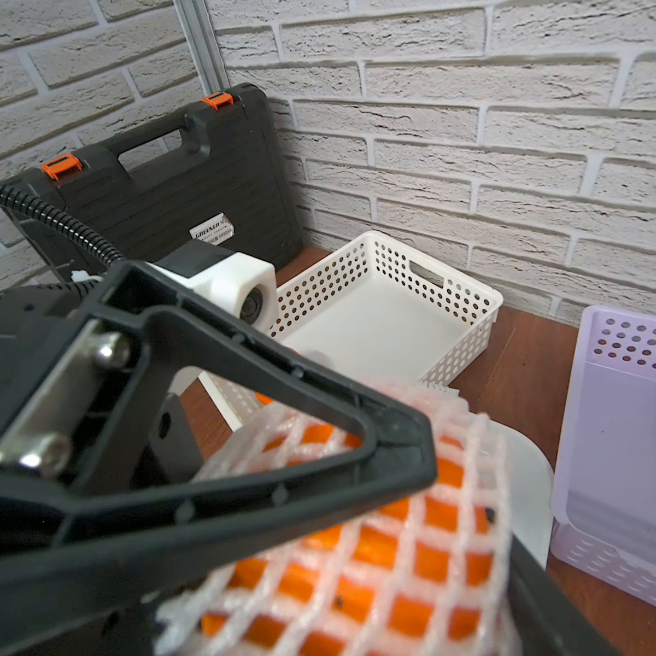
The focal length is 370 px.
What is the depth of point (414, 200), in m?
0.57
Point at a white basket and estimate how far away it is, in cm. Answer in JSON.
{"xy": [380, 312], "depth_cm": 57.9}
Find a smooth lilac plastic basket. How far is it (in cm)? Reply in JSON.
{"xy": [636, 534], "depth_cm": 33.2}
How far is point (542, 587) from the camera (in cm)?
6.8
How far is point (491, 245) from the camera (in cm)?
52.7
